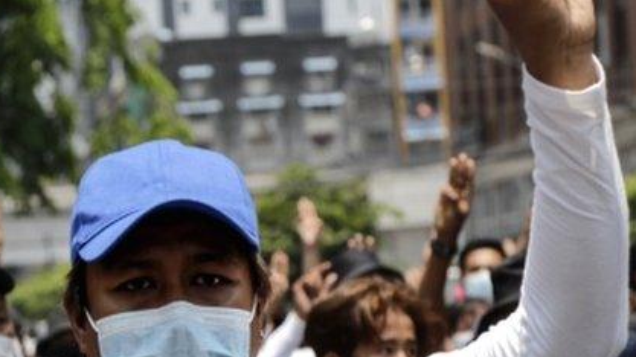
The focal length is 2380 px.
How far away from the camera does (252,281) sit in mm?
3056

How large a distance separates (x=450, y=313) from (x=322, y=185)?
57244 millimetres

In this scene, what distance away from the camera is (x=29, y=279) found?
258 ft

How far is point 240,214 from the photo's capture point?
292 cm

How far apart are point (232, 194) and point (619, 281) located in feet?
1.62

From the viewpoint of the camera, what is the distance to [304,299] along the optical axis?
8.15 metres

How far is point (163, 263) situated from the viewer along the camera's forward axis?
2984mm

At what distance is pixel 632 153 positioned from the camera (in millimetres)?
69387

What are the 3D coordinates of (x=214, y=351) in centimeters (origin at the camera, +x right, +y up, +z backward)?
(-13, -22, -296)

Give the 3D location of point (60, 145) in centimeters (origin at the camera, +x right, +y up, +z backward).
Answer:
(-204, 26, -1884)

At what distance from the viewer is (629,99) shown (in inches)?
2609

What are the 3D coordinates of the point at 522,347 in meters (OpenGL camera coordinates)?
(0.24, -0.20, -2.84)

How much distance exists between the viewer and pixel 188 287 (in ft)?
9.86

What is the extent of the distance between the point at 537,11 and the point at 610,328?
383 millimetres

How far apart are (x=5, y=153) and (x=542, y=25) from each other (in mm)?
16153

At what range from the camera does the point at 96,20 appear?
19162mm
